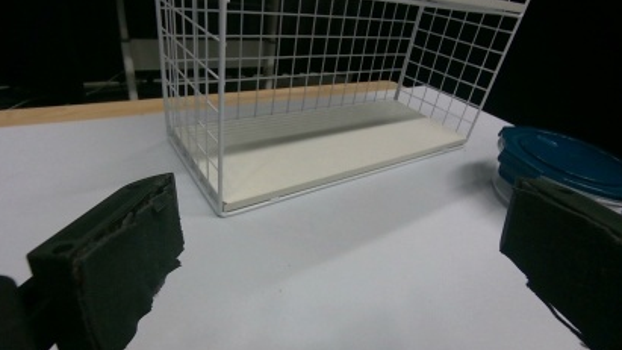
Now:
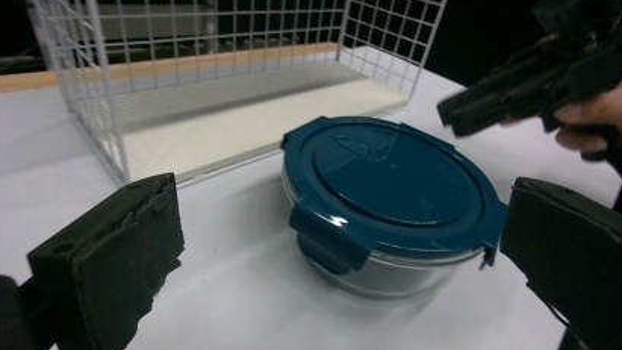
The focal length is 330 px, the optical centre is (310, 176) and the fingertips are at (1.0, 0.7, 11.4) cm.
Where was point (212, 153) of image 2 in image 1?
[286, 179]
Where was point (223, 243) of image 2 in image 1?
[295, 258]
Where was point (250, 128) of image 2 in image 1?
[318, 158]
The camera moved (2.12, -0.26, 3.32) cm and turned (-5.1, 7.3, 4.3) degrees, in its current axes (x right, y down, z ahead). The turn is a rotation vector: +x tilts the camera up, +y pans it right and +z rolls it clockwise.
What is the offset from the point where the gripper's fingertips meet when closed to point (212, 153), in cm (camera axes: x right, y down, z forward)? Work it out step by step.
Match in image 1: (286, 179)
Lens distortion: small
With the camera's turn undone = (286, 179) rotated by (5.1, -7.3, -4.3) degrees = (242, 153)
Disparity in x = 242 - 212 = 30 px
Pixels from centre = 242 - 310 = -68 px
Depth = (focal length * move right - pixels from centre * move ahead) / disparity = (330 * 2.12 - (-68) * 3.32) / 30 = (699.6 - (-225.76)) / 30 = 925.36 / 30 = 30.8 cm
Right of the camera = (x - centre x) * depth / focal length = (212 - 310) * 30.8 / 330 = -9.1 cm
Down from the camera = (y - centre y) * depth / focal length = (153 - 176) * 30.8 / 330 = -2.1 cm
Offset = (right, down, depth) - fingertips = (-9.1, -2.1, 30.8) - (1.0, 0.7, 11.4) = (-10.1, -2.8, 19.4) cm
If I closed now, would that point be between the fingertips? no
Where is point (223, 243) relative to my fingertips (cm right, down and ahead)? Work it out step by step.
Match in image 1: (295, 258)
Lens distortion: small
With the camera's turn undone = (295, 258) rotated by (5.1, -7.3, -4.3) degrees = (258, 231)
Disparity in x = 258 - 223 = 35 px
Pixels from centre = 258 - 310 = -52 px
Depth = (focal length * move right - pixels from centre * move ahead) / disparity = (330 * 2.12 - (-52) * 3.32) / 35 = (699.6 - (-172.64)) / 35 = 872.24 / 35 = 24.9 cm
Right of the camera = (x - centre x) * depth / focal length = (223 - 310) * 24.9 / 330 = -6.6 cm
Down from the camera = (y - centre y) * depth / focal length = (243 - 176) * 24.9 / 330 = 5.1 cm
Offset = (right, down, depth) - fingertips = (-6.6, 5.1, 24.9) - (1.0, 0.7, 11.4) = (-7.6, 4.4, 13.5) cm
If I closed now, would that point be between the fingertips? no
